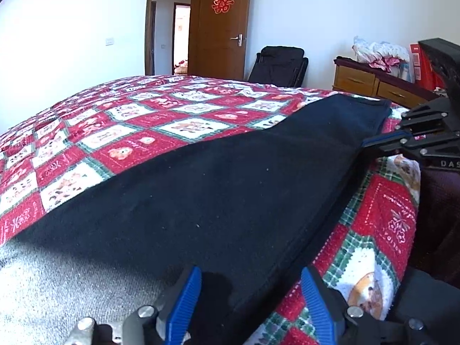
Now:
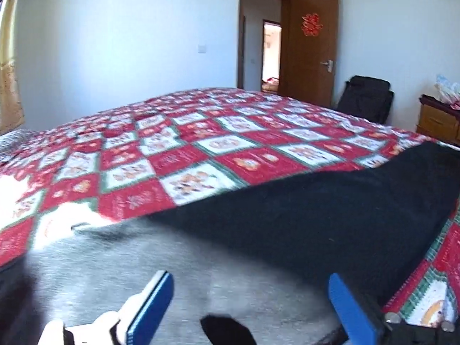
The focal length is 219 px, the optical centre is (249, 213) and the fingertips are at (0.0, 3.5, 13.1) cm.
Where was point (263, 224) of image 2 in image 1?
[115, 220]
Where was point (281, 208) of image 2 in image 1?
[139, 197]
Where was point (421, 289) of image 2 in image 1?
[340, 263]
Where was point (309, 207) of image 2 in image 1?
[171, 188]
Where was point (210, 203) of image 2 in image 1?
[66, 208]
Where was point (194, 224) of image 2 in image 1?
[53, 237]
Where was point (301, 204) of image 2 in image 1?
[162, 187]
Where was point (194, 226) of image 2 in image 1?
[53, 239]
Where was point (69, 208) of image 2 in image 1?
out of view
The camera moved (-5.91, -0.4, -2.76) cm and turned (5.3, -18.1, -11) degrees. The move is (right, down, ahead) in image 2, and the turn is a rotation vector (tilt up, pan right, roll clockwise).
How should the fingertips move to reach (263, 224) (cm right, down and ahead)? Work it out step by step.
In image 1: (115, 220)
Lens distortion: too large to triangulate
Depth: about 18.0 cm
Right of the camera = (x - centre x) * depth / focal length = (263 - 249) * 18.0 / 219 = 1.2 cm
Down from the camera = (y - centre y) * depth / focal length = (224 - 213) * 18.0 / 219 = 0.9 cm
Offset = (right, down, depth) - fingertips = (1.2, 0.9, 18.0) - (0.0, 3.5, 13.1) = (1.2, -2.6, 4.9) cm
Between the fingers? no
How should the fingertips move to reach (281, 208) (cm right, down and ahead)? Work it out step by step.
In image 1: (139, 197)
Lens distortion: too large to triangulate
Depth: about 19.7 cm
Right of the camera = (x - centre x) * depth / focal length = (281 - 249) * 19.7 / 219 = 2.9 cm
Down from the camera = (y - centre y) * depth / focal length = (208 - 213) * 19.7 / 219 = -0.4 cm
Offset = (right, down, depth) - fingertips = (2.9, -0.4, 19.7) - (0.0, 3.5, 13.1) = (2.9, -3.9, 6.6) cm
Between the fingers? no
